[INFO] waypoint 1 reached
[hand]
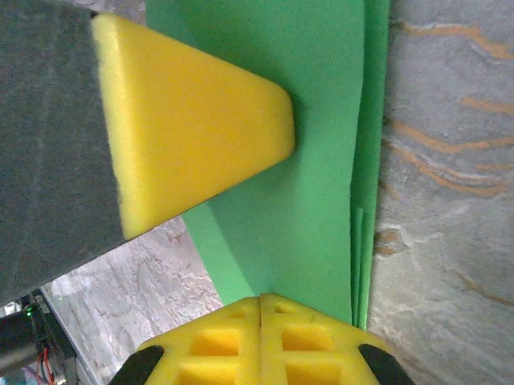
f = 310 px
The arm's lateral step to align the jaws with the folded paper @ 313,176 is 12 mm to the right.
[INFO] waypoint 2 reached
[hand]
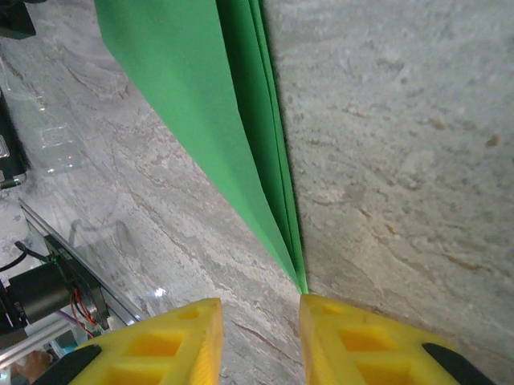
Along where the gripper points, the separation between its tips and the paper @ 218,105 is 32 mm.
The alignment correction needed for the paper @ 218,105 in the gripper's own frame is 14 mm to the left and 55 mm up.
